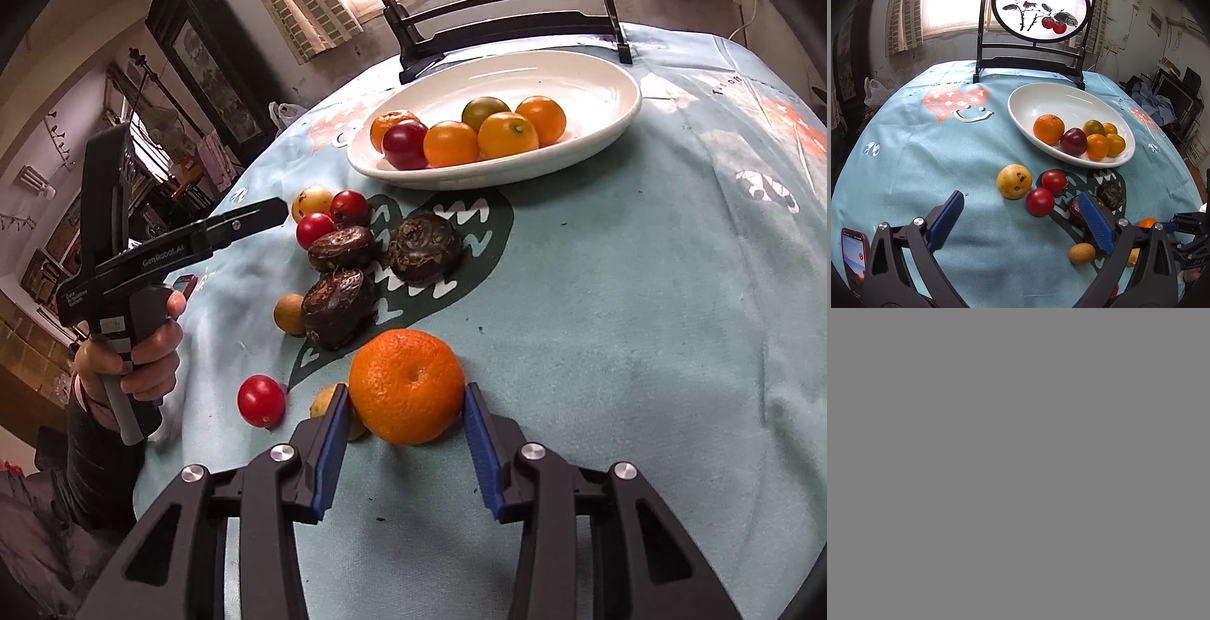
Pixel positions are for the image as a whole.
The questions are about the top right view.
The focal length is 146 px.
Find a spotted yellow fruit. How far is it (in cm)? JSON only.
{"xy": [1014, 181], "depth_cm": 14.5}
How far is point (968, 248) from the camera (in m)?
0.12
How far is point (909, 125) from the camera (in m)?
0.21
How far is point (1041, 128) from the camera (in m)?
0.20
